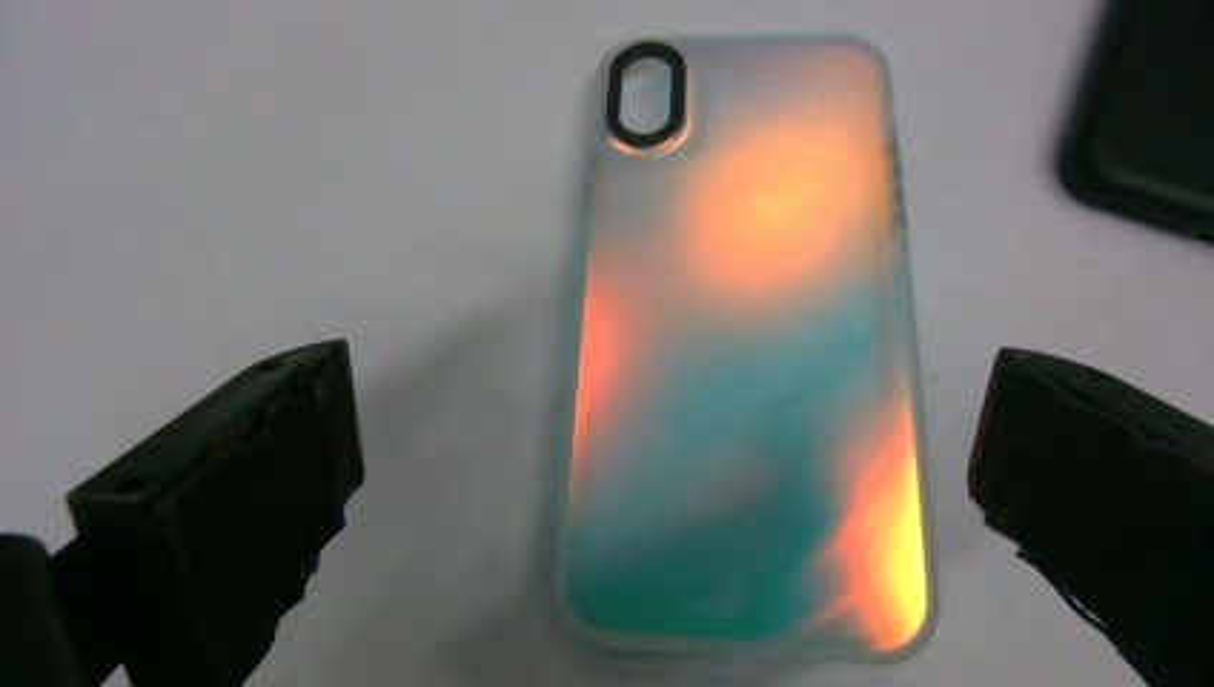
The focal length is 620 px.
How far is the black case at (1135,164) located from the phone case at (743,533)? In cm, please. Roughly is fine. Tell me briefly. Roughly 12 cm.
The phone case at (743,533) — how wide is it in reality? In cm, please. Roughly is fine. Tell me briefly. Approximately 8 cm.
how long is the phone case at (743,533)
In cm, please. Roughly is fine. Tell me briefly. Maybe 15 cm.
